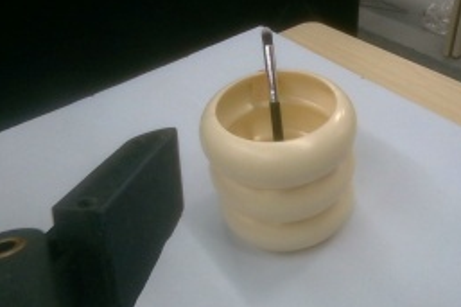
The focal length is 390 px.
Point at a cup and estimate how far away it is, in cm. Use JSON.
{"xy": [282, 180], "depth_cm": 22.5}
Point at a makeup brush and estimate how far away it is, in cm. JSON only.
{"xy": [277, 131], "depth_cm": 25.5}
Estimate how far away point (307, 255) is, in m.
0.273
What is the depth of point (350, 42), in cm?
56.2
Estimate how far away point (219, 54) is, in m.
0.513
